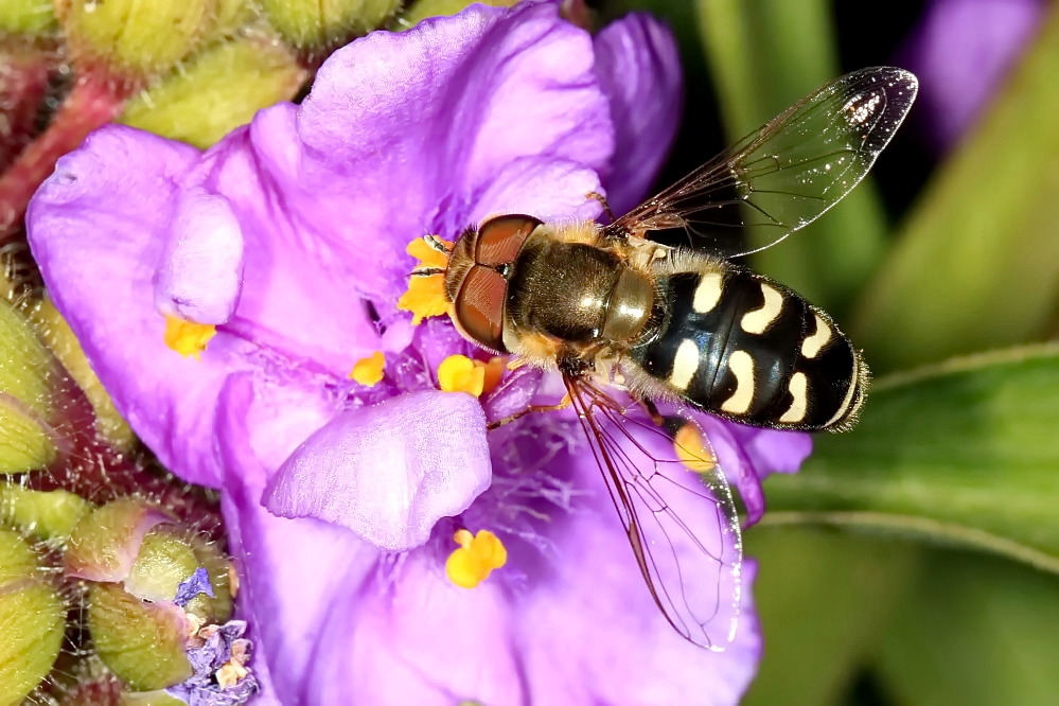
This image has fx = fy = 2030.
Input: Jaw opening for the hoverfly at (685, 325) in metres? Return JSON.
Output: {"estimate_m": 0.015}
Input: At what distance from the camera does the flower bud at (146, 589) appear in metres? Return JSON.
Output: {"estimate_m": 0.055}
